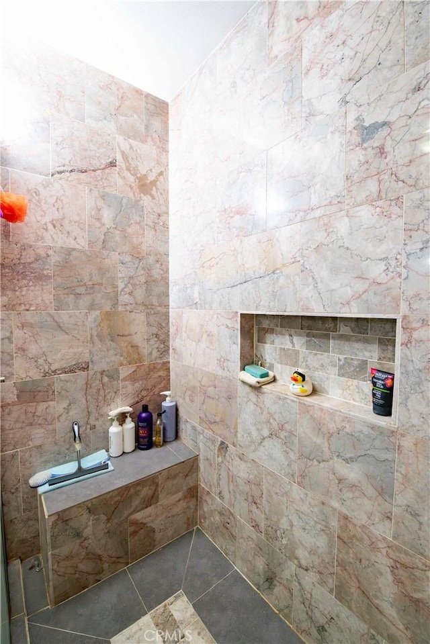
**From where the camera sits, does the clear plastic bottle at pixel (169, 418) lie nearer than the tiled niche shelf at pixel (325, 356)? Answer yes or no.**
No.

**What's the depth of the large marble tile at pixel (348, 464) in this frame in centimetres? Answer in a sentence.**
The depth is 94.4 cm.

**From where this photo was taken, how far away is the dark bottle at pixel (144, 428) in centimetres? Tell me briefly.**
Looks like 153.5 cm.

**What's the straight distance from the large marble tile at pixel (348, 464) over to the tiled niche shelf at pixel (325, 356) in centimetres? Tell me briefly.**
Best guess: 33.2 cm.

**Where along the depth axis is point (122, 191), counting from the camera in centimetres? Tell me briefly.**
About 150.4 cm.

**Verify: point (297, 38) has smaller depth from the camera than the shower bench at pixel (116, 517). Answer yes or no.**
Yes.

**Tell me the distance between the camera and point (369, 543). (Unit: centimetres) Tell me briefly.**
90.3 cm.

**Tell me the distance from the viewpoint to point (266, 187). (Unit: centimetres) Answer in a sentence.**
The camera is 113.8 cm from point (266, 187).

